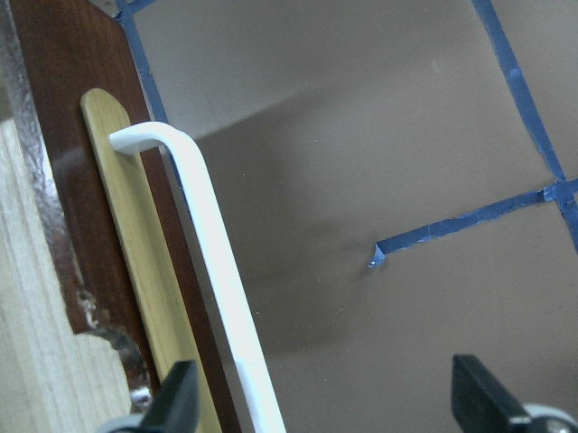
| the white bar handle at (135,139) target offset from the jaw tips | 0.072 metres left, then 0.088 metres up, then 0.011 metres forward |
